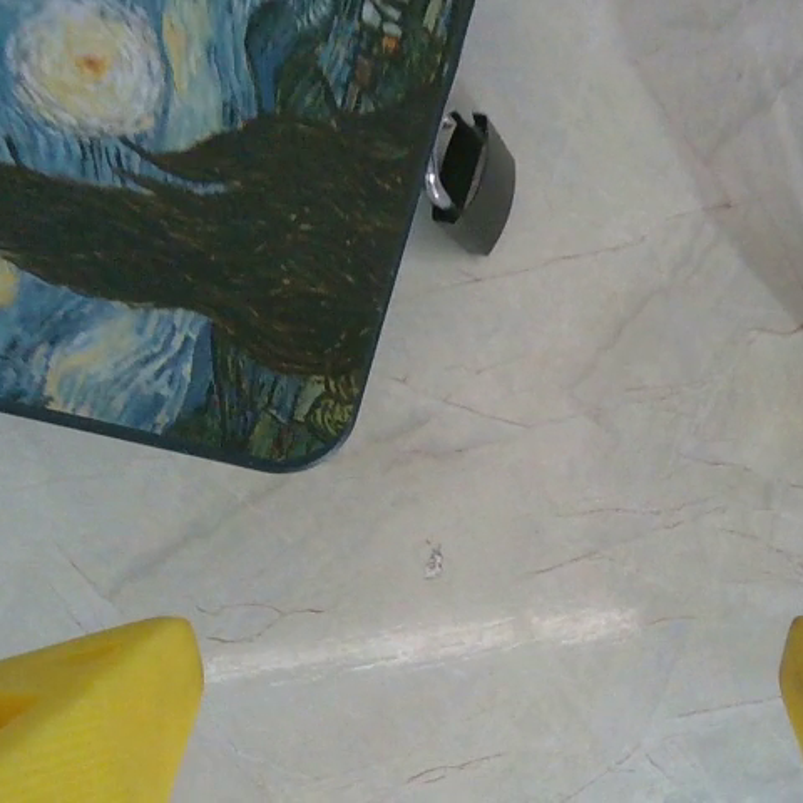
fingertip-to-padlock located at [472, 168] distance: 0.13m.
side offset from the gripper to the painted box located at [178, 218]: 0.06m left.
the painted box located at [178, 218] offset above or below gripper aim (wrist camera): 0.05m up.
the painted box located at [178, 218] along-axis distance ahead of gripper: 0.05m.
